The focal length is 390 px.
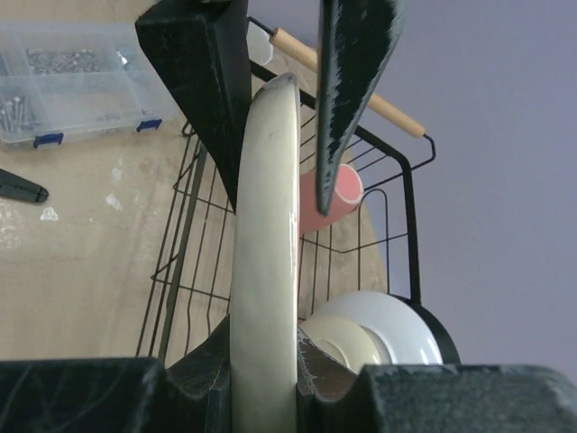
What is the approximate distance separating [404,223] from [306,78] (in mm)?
326

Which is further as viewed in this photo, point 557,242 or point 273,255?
point 557,242

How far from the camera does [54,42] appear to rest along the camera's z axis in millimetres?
430

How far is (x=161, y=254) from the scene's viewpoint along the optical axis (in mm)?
468

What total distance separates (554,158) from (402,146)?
0.234m

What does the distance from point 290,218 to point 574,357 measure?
1.917 feet

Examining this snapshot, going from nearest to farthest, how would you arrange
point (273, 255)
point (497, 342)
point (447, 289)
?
point (273, 255)
point (497, 342)
point (447, 289)

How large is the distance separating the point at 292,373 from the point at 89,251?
1.319 ft

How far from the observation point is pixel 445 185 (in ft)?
2.118

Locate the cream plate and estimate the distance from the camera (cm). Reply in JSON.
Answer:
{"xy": [265, 270], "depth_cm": 9.0}

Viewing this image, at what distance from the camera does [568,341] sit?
0.519m

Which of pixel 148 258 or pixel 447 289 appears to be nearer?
pixel 148 258

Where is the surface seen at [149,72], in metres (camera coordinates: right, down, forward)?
(-0.179, -0.184, 0.493)

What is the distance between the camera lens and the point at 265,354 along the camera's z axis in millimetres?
84

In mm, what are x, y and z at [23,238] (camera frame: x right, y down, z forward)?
(-271, 23, 383)

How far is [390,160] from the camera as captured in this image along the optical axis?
71.8cm

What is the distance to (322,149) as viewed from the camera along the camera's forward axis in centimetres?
13.7

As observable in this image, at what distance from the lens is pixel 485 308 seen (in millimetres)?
600
